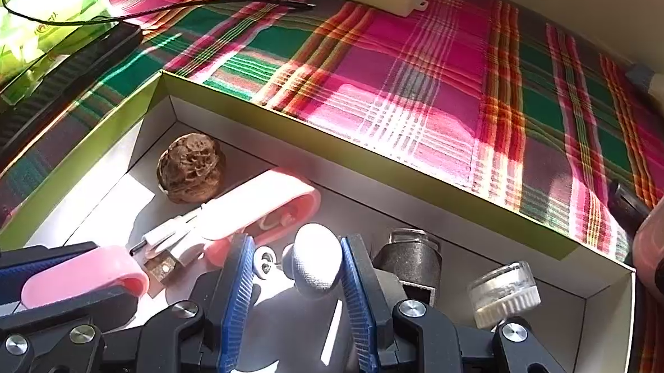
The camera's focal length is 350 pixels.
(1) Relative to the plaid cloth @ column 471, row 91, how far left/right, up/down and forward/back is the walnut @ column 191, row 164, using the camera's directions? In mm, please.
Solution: 161 millimeters to the left, then 47 millimeters down, then 73 millimeters back
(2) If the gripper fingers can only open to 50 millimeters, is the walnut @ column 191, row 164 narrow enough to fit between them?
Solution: yes
